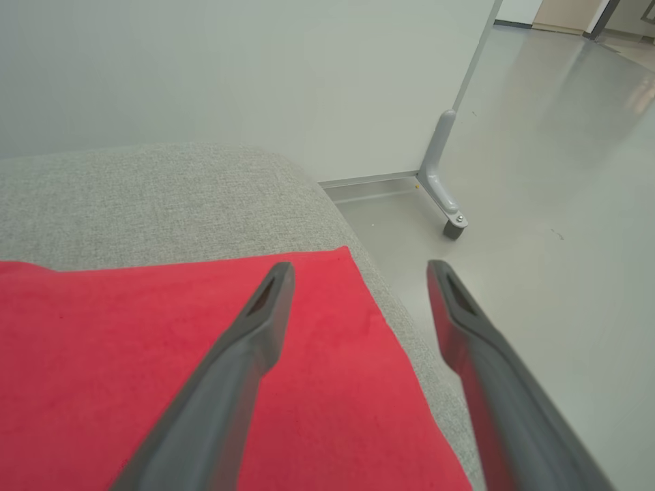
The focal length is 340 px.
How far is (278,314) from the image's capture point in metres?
0.090

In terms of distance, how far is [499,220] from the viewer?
3.297ft

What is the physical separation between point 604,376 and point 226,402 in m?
0.940

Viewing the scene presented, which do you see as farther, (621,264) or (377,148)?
(621,264)

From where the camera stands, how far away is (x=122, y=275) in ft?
0.532

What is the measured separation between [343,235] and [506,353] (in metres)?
0.204

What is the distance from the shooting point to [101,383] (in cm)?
12.7

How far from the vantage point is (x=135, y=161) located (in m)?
0.283

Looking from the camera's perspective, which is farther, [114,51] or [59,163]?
[114,51]

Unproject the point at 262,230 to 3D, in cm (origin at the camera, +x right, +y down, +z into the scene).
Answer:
(-4.6, -1.1, 24.6)

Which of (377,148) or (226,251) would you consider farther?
(377,148)

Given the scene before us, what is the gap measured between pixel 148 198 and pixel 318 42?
1.458 feet

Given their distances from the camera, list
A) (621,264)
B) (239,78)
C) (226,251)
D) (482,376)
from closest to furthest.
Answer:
(482,376) → (226,251) → (239,78) → (621,264)

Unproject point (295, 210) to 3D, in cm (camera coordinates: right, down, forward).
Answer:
(-2.6, -2.8, 27.6)

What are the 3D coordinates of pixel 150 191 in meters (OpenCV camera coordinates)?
(-0.129, -0.040, 0.253)

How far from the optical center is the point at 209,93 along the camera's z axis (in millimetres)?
548

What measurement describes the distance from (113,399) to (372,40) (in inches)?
25.08

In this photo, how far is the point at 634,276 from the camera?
92.2cm

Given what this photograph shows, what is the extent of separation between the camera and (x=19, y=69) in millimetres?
435

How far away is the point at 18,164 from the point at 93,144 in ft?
1.041

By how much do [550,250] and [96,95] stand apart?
110.6 cm

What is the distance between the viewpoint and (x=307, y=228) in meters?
0.263

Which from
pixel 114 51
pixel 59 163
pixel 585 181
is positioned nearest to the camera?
pixel 59 163
